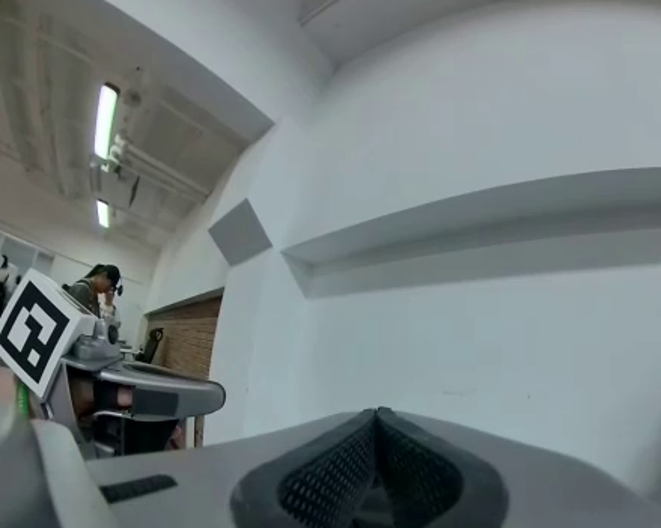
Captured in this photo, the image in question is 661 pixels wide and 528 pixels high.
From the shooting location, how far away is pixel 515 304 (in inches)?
15.72

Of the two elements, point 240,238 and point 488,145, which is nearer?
point 488,145

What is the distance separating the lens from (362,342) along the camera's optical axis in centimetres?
64.6

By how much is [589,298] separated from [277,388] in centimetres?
93.0

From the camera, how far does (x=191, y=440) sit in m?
1.23

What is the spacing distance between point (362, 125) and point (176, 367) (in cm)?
241.1

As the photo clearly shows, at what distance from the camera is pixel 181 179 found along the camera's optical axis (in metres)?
2.56

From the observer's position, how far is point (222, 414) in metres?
0.72

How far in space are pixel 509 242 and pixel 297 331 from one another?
75.0 centimetres

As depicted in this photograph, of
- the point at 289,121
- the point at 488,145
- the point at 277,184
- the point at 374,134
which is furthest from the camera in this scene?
the point at 289,121

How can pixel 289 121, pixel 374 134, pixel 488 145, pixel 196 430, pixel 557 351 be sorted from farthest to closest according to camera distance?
1. pixel 196 430
2. pixel 289 121
3. pixel 374 134
4. pixel 488 145
5. pixel 557 351

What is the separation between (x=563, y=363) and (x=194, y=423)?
1965 mm

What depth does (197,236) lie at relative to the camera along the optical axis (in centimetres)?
218.4

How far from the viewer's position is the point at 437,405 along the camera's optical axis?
0.43 metres

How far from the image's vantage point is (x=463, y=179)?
17.31 inches

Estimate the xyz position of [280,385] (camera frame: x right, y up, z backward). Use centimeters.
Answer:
(-18.7, -41.5, -73.0)

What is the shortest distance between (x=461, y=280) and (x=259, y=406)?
2.392 ft

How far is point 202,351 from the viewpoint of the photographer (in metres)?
1.53

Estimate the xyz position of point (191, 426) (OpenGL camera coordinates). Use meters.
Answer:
(-1.016, -1.058, -1.265)

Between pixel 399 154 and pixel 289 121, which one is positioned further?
pixel 289 121

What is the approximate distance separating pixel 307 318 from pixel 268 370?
0.772ft

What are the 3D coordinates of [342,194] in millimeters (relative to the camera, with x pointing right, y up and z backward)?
(33, 216, -708)

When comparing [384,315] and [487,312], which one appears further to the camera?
[384,315]
